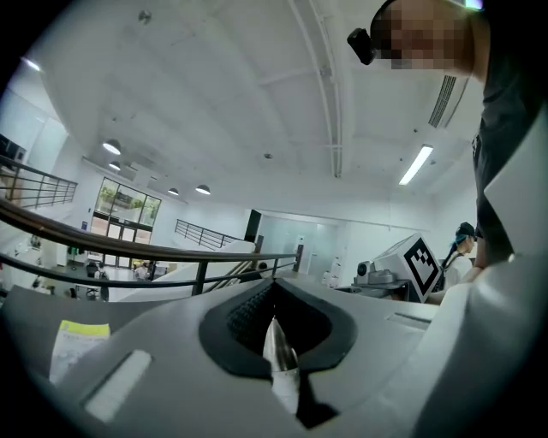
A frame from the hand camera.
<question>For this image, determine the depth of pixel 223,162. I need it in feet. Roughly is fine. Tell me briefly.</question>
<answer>15 ft.</answer>
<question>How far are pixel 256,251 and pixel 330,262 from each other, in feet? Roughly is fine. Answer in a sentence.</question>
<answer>My estimate is 10 ft.</answer>
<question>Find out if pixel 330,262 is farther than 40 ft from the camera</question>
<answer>nope</answer>
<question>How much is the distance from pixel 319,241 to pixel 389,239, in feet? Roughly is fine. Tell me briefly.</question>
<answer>About 9 ft apart.</answer>
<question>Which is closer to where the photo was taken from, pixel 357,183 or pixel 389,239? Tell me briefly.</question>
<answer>Going with pixel 389,239.</answer>
